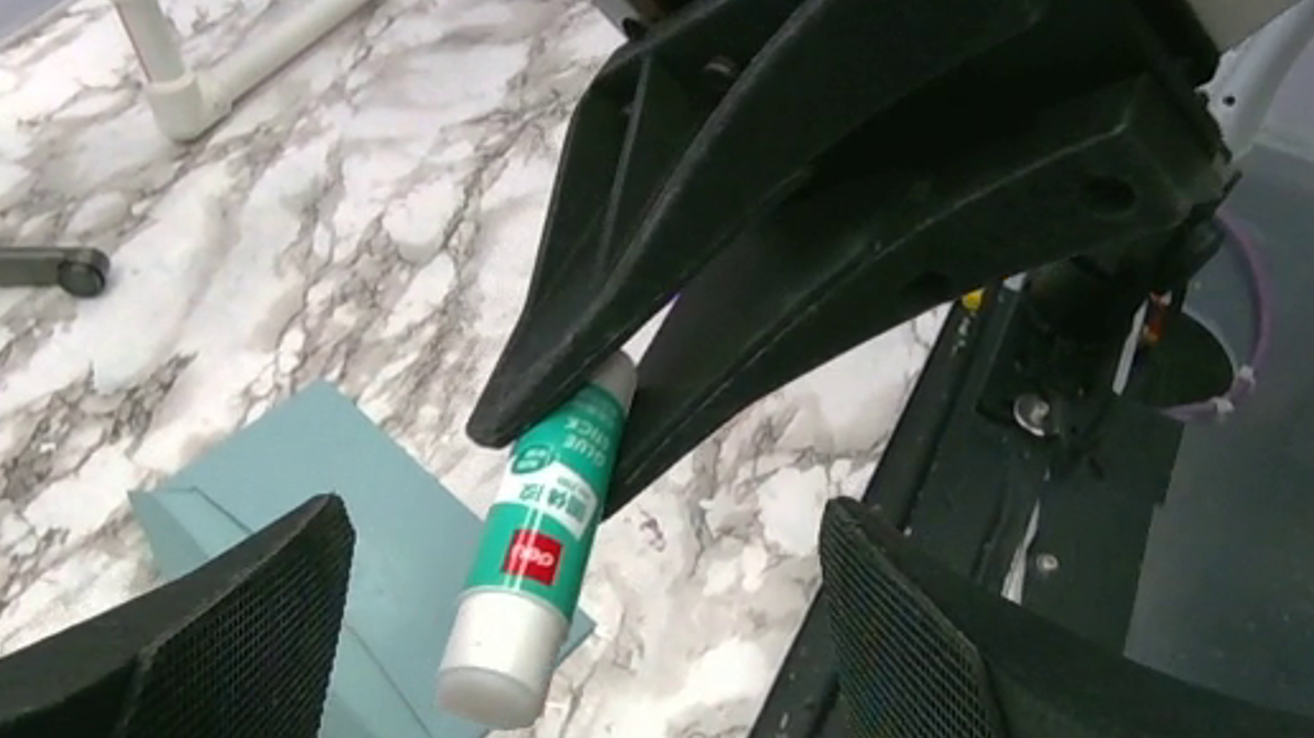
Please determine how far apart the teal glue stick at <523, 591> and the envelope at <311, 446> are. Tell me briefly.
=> Roughly 16.6 inches.
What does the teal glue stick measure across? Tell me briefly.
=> Approximately 0.7 inches.
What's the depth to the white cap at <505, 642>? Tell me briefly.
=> Roughly 6.0 inches.
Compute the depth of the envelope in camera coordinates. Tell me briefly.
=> Maybe 21.6 inches.
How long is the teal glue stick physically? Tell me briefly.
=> 2.5 inches or so.
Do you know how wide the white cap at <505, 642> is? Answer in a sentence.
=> I'd estimate 0.6 inches.
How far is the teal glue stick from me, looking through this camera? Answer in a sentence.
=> It's roughly 6.2 inches from the lens.
